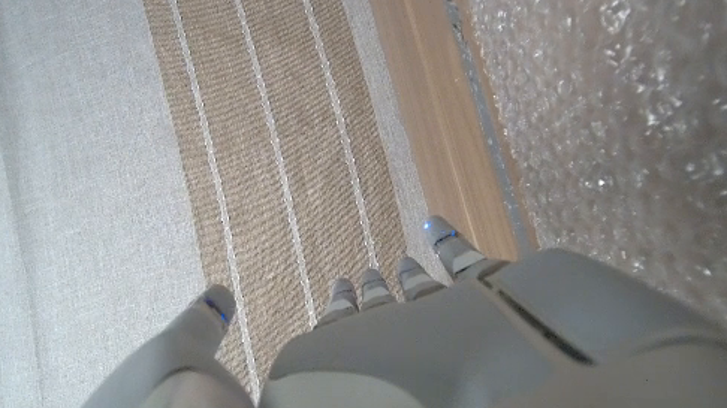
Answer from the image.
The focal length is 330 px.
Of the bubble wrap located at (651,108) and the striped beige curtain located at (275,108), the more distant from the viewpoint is the striped beige curtain.
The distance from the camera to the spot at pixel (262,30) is 54 cm.
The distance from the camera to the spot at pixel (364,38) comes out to 54 cm.
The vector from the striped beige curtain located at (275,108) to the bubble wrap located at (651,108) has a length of 48 cm.
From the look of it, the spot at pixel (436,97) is 35 cm from the camera.
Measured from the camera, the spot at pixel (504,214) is 26 cm away.
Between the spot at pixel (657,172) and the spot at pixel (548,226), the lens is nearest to the spot at pixel (657,172).
